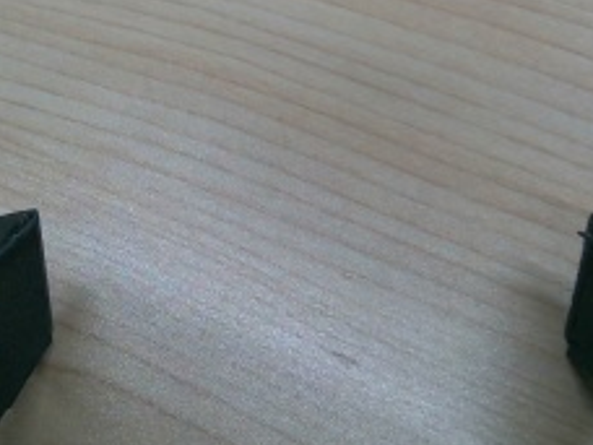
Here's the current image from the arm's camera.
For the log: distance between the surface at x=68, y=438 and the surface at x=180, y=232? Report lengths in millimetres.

44 mm

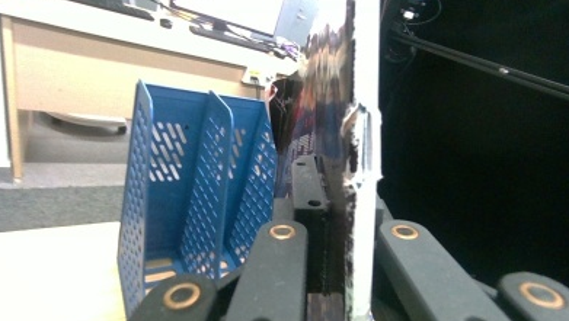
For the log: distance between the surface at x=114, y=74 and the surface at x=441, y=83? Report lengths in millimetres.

1426 mm

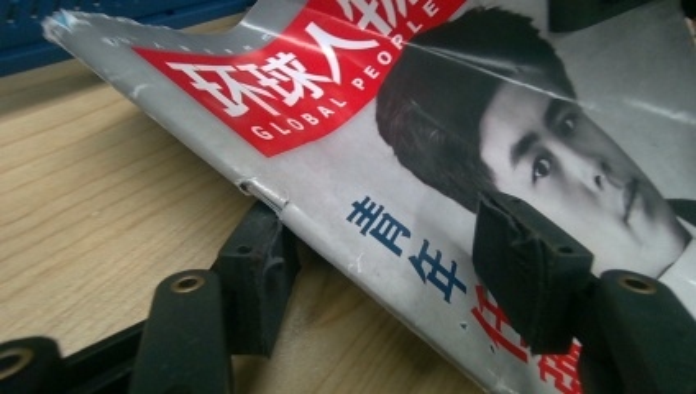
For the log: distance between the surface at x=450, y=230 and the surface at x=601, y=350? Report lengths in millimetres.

51 mm

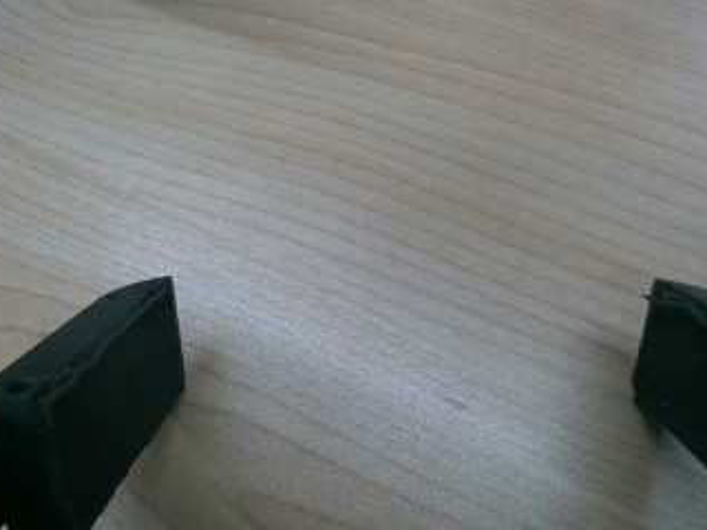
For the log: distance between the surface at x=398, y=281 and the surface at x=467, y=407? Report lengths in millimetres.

33 mm

